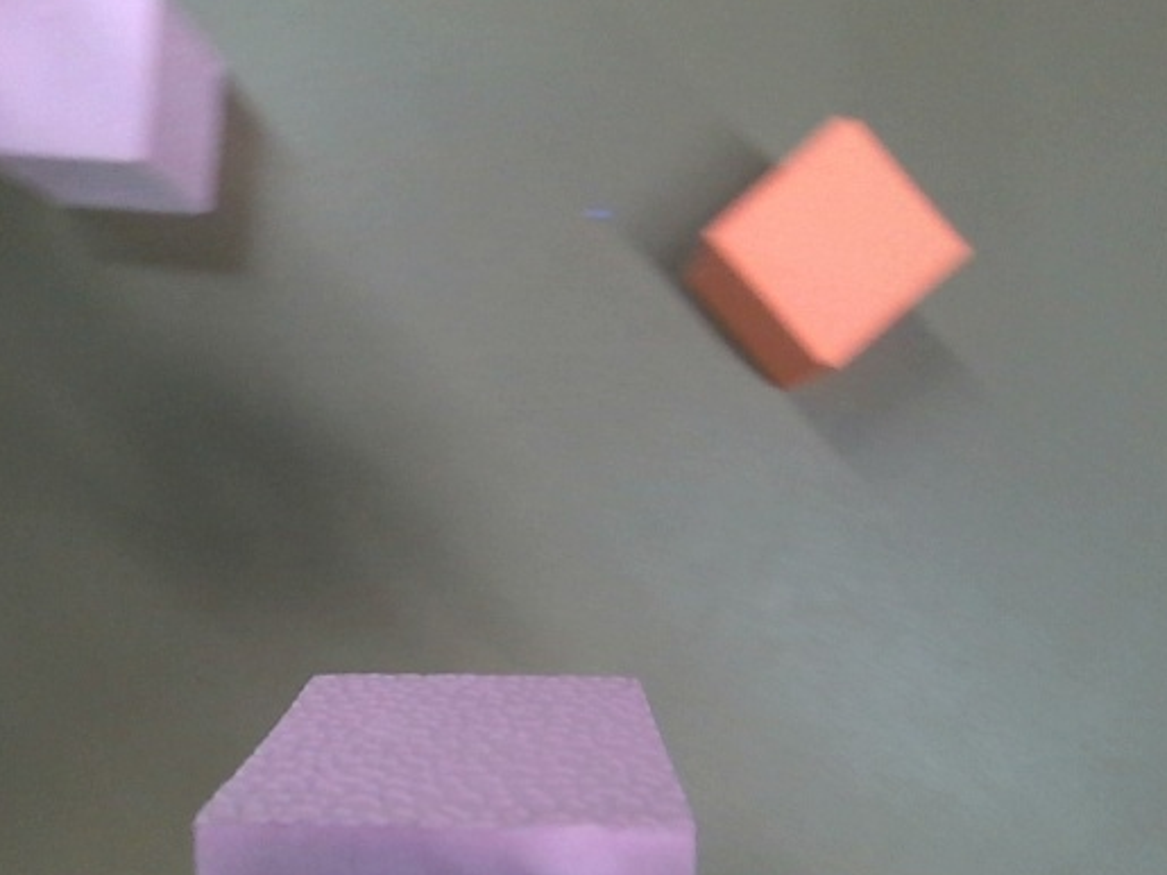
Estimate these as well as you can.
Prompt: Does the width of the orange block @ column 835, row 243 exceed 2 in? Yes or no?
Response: yes

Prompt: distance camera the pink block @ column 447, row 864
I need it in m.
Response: around 0.101 m

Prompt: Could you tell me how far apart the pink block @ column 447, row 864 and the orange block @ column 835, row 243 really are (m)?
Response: around 0.256 m

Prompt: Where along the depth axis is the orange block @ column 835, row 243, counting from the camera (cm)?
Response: around 28.9 cm

